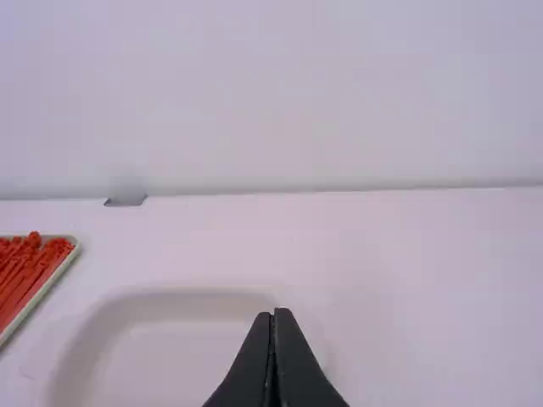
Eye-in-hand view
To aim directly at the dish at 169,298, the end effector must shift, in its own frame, down.
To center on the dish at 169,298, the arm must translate left.
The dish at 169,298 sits 0.331 meters from the camera.
